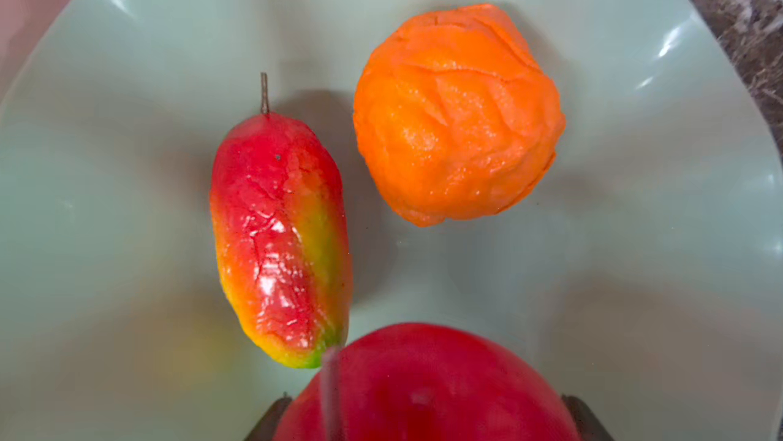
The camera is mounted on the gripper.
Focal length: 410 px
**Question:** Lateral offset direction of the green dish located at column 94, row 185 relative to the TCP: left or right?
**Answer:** I'm going with left.

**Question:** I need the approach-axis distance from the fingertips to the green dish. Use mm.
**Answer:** About 43 mm along the axis.

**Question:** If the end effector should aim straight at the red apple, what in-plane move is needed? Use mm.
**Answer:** 1 mm right and 24 mm up, then it's aligned.

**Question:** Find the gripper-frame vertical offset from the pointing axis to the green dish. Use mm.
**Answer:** I'd say 33 mm up.

